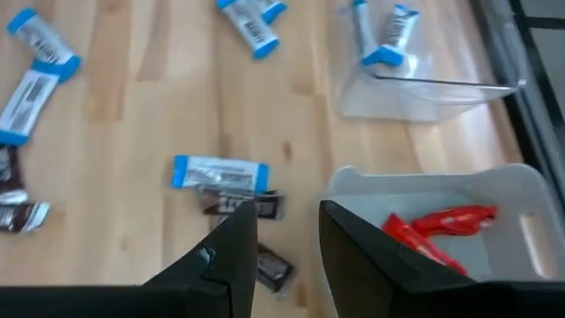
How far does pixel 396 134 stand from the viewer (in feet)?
1.255

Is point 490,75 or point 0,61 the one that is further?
point 490,75

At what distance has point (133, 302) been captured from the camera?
0.034 metres

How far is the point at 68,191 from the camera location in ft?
0.991

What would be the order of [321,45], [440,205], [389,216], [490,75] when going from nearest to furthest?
1. [389,216]
2. [440,205]
3. [321,45]
4. [490,75]

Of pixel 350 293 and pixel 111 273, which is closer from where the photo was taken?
pixel 350 293

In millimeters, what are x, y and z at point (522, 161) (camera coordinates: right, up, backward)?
(279, -3, -397)

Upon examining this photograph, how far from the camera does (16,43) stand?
1.130 feet

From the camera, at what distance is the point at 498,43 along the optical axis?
0.441m

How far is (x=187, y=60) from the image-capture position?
0.372 meters

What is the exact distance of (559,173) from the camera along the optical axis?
14.70 inches

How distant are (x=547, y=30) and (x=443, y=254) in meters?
2.054

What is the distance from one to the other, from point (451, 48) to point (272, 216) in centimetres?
32.6

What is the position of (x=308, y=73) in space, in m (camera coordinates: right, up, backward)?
(0.030, 0.100, -0.391)

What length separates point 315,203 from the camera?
0.339 meters

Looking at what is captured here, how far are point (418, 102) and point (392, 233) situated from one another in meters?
0.142

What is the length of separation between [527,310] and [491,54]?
498 millimetres

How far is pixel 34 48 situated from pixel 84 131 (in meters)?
0.108

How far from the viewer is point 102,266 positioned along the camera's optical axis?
285 mm

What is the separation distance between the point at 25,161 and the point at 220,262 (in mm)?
337

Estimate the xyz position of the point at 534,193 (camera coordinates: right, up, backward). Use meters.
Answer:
(0.220, -0.030, -0.300)

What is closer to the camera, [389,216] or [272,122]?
[389,216]

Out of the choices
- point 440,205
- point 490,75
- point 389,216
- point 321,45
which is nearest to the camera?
point 389,216
